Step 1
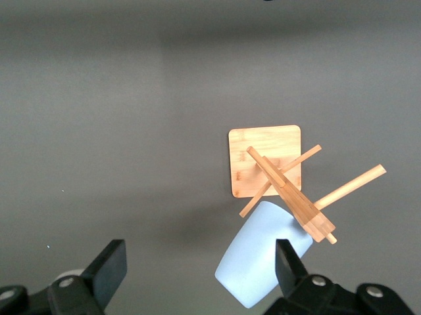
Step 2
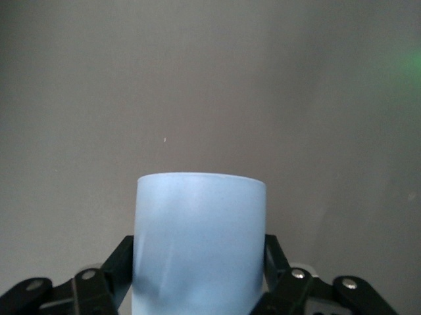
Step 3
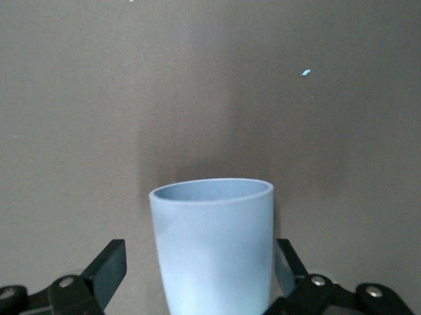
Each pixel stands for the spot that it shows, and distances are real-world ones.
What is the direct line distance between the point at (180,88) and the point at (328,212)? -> about 160 millimetres
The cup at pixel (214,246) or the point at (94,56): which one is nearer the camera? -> the cup at pixel (214,246)
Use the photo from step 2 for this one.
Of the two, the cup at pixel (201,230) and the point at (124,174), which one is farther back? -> the point at (124,174)
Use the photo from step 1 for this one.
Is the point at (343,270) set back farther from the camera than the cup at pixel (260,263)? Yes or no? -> yes
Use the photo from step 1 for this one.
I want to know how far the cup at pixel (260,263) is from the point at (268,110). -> about 381 millimetres
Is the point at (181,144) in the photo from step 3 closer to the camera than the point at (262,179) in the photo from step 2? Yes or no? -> yes
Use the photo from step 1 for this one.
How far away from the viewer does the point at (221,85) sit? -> about 566 millimetres
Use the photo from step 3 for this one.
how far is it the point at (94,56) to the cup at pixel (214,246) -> about 178 millimetres
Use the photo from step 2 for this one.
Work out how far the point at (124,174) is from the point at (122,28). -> about 259 millimetres
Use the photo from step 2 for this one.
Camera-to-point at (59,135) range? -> about 456 millimetres
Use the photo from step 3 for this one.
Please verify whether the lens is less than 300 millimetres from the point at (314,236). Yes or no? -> yes
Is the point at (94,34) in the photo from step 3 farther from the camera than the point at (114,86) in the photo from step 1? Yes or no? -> no
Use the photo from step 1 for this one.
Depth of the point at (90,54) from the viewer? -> about 559 millimetres
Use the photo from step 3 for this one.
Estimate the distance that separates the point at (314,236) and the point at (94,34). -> about 247 millimetres
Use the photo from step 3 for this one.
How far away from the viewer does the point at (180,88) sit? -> about 209 millimetres
